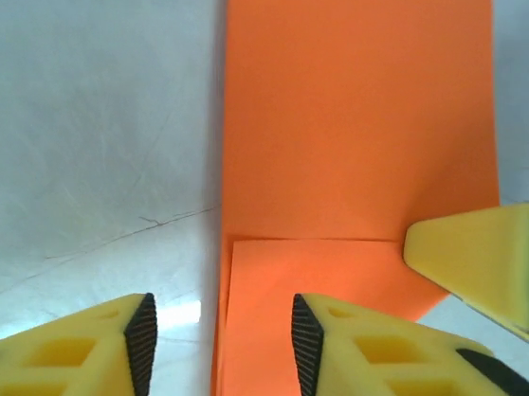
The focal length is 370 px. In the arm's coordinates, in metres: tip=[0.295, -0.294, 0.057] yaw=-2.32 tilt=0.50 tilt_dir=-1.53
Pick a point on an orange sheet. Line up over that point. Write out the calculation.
Orange sheet: pixel (359, 137)
Spot straight below the gripper: (180, 260)
Error right in the image: about 0.068 m
Error up in the image: about 0.041 m
Image right, in the arm's axes = (cos(yaw), sin(yaw)) = (cos(-2.32), sin(-2.32)) = (-0.681, -0.732)
Image up, in the arm's axes = (-sin(yaw), cos(yaw)) = (0.732, -0.681)
Move = error right * image right + error up * image up = 0.068 * (-0.681, -0.732) + 0.041 * (0.732, -0.681) = (-0.016, -0.078) m
Target = tip + move = (0.295, -0.294) + (-0.016, -0.078) = (0.279, -0.372) m
Distance to move = sqrt((-0.016)^2 + (-0.078)^2) = 0.080 m
Already lined up (within 0.02 m)? 0.080 >= 0.02, so no
